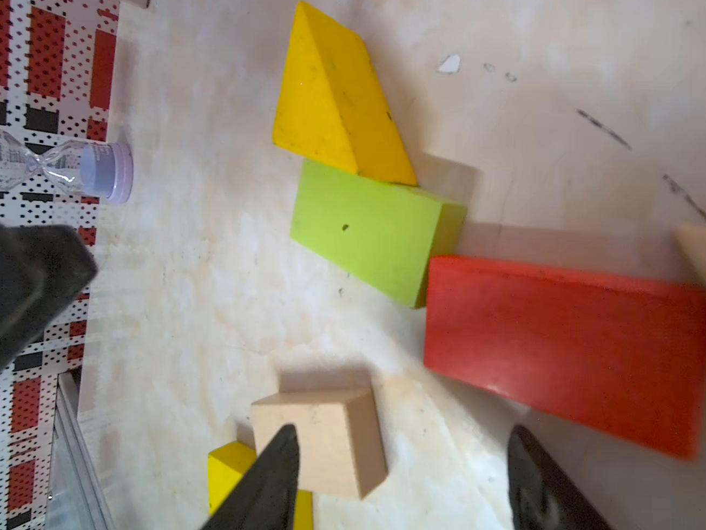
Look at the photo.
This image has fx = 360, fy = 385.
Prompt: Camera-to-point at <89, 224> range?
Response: 43 cm

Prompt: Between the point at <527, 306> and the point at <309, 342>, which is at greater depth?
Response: The point at <309, 342>

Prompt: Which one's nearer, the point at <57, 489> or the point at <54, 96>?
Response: The point at <54, 96>

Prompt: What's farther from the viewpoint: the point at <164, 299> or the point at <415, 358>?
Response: The point at <164, 299>

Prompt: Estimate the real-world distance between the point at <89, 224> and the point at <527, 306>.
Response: 48 cm

